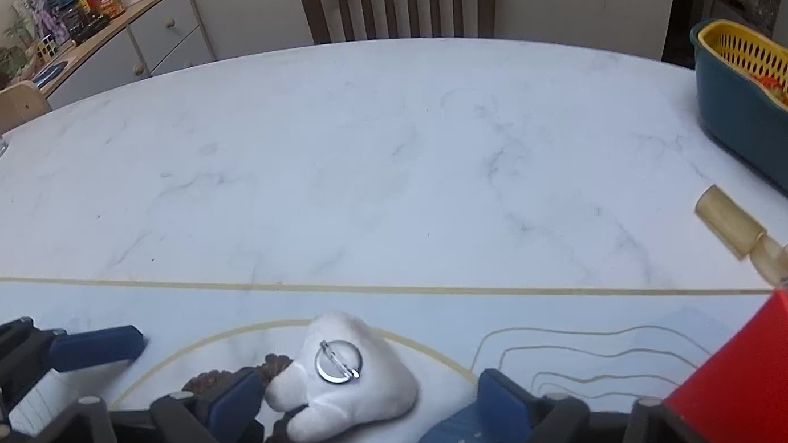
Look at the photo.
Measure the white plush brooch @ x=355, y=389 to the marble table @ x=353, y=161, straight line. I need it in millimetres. Approximately 170 mm.
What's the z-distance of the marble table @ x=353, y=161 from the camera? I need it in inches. Approximately 11.0 in.
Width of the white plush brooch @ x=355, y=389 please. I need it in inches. Approximately 2.0 in.
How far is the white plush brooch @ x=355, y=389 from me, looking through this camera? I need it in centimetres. Approximately 16.0 cm.
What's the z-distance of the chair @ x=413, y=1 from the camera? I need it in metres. Approximately 0.860 m.
